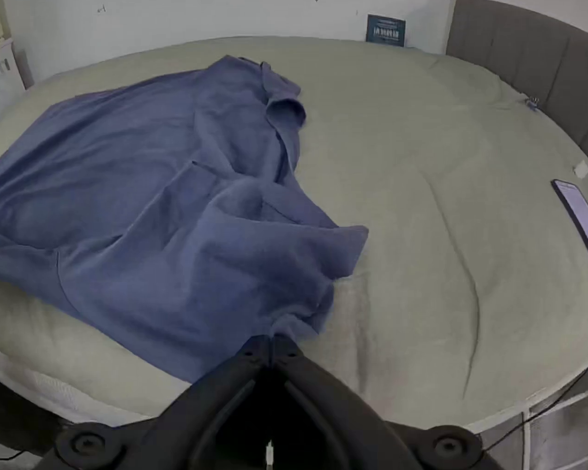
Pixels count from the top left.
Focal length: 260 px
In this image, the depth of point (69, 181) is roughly 0.229 metres.
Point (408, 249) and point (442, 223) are 0.053 metres apart.
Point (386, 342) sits 0.159 metres from the camera.
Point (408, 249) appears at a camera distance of 0.202 metres.
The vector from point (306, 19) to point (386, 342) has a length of 1.179 metres.
